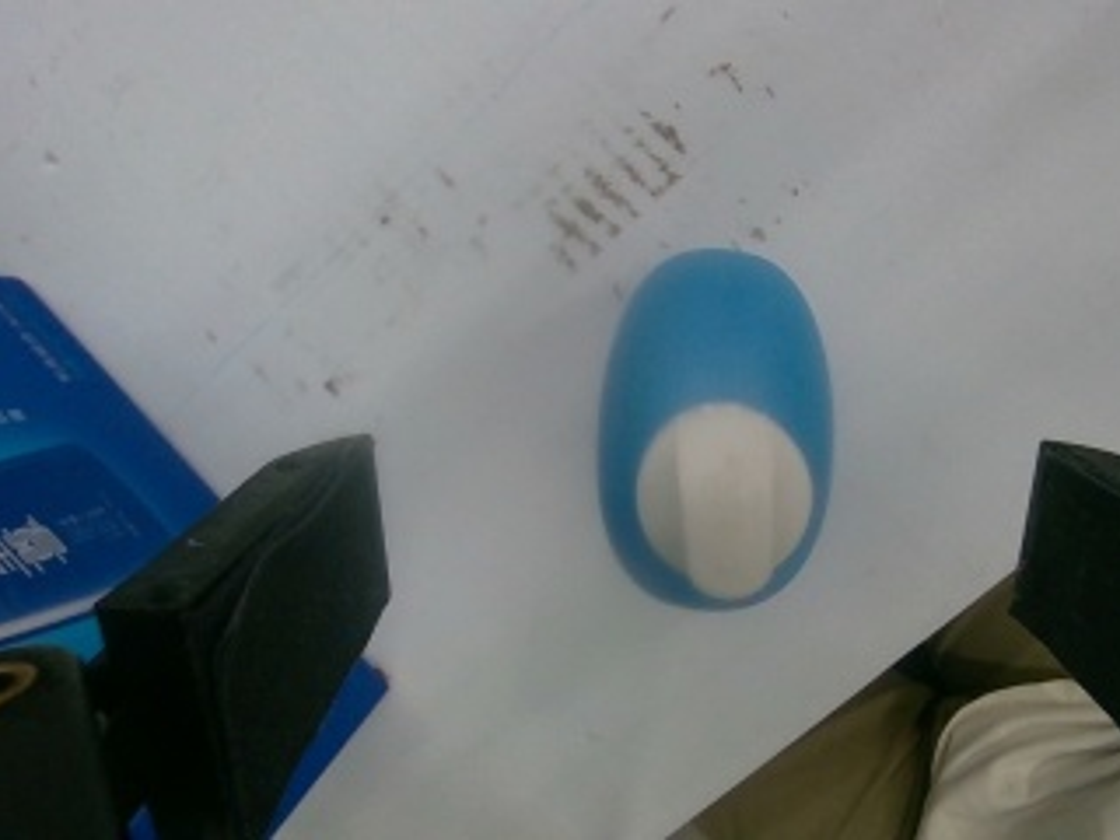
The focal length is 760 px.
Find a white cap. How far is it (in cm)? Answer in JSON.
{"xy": [726, 502], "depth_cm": 13.4}
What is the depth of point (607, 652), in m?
0.345
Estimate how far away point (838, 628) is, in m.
0.340
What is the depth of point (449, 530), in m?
0.341
